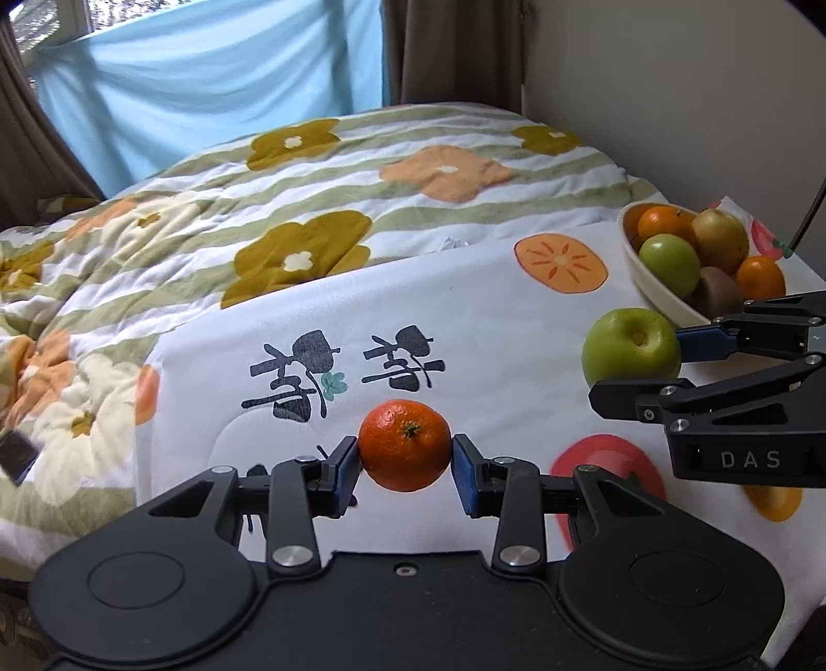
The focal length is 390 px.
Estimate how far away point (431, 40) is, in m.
1.008
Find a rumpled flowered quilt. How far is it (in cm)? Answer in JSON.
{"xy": [310, 216], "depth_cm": 68.0}
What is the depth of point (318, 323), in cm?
27.1
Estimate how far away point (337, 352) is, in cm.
25.4
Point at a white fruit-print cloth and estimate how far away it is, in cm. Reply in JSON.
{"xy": [491, 330], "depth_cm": 26.2}
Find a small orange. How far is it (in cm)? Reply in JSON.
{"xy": [404, 444], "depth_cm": 13.3}
